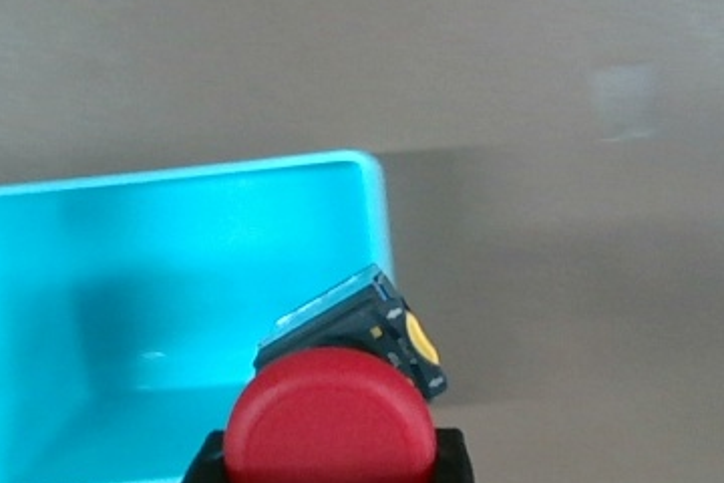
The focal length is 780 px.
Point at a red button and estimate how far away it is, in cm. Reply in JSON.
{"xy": [330, 433], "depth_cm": 13.7}
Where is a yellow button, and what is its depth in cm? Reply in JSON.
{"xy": [421, 341], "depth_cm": 17.7}
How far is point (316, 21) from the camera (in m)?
0.313
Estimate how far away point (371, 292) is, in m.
0.183
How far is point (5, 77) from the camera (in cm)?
31.5
